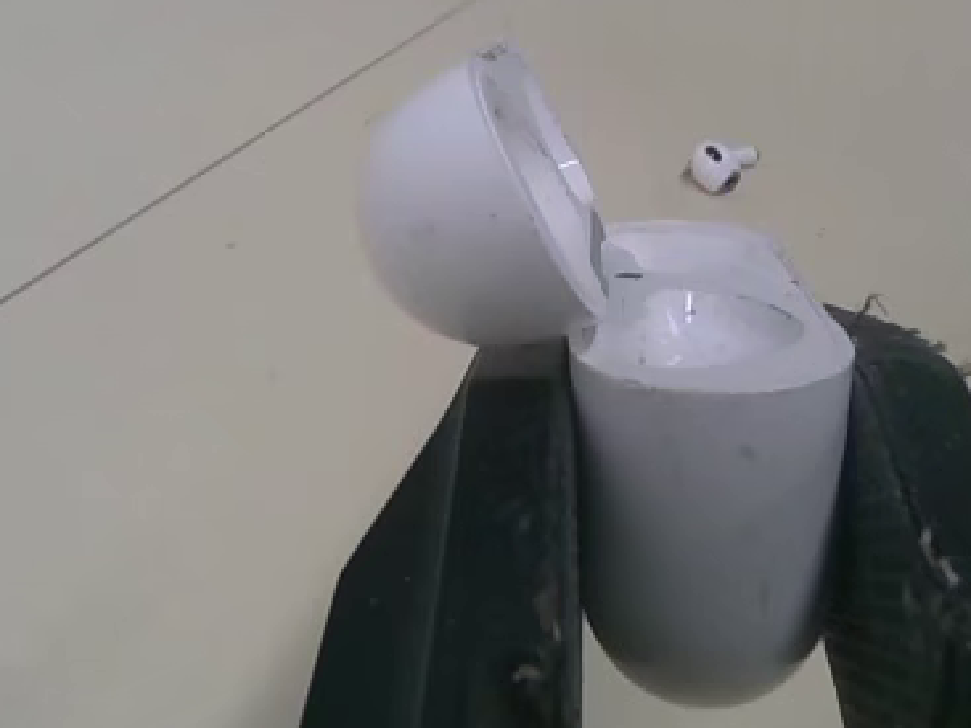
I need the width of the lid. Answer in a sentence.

In reality, the lid is 18 mm wide.

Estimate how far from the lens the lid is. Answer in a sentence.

The scene depth at the lid is 73 mm.

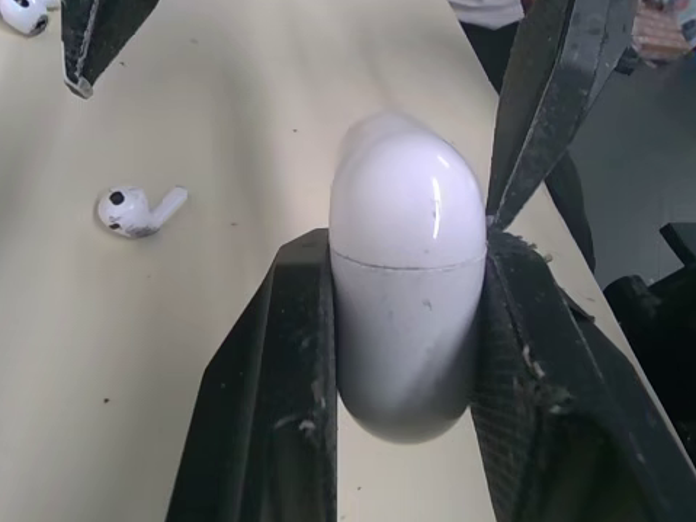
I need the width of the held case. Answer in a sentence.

In reality, the held case is 19 mm wide.

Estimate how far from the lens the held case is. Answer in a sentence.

The scene depth at the held case is 68 mm.

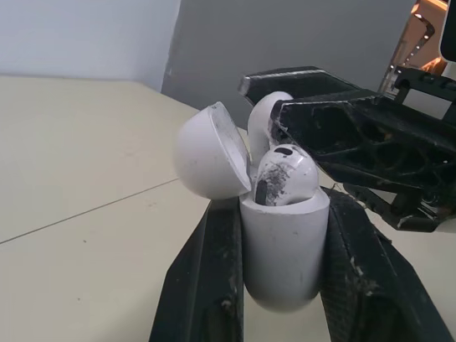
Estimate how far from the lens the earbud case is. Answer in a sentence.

The scene depth at the earbud case is 69 mm.

